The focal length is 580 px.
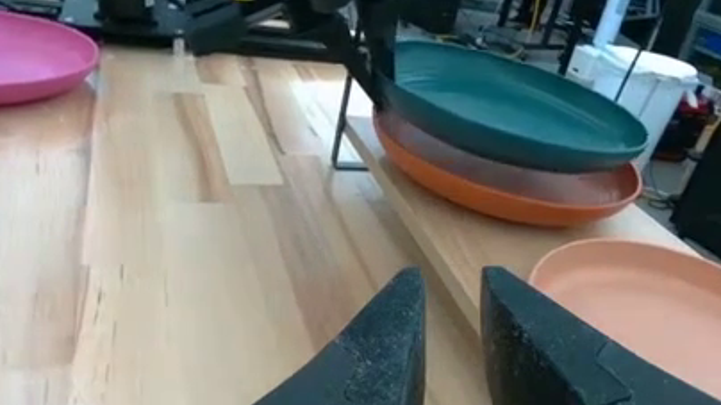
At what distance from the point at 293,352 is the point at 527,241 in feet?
0.504

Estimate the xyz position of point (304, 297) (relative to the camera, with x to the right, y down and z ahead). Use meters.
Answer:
(-0.032, 0.055, 0.340)

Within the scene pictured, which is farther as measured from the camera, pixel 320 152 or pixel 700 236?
pixel 700 236

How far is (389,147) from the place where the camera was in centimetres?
37.1

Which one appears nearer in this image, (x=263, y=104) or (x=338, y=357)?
(x=338, y=357)

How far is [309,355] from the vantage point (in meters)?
0.301

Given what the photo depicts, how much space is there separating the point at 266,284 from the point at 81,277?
0.098m

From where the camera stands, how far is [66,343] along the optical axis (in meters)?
0.279

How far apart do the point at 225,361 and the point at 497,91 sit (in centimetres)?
29.6

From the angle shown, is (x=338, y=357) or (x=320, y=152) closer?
(x=338, y=357)

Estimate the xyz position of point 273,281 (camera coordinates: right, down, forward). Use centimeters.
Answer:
(-5.1, 4.6, 34.7)

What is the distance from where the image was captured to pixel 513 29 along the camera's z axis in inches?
175.27

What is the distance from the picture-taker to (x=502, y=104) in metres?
0.445

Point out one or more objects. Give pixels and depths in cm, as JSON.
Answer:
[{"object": "orange plate", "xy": [497, 177], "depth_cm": 35.2}, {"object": "wooden board", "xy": [425, 243], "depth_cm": 33.7}]

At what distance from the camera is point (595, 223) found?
1.283 ft

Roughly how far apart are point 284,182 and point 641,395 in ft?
1.326

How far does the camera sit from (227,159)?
465 millimetres

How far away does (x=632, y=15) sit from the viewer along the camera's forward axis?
4270mm
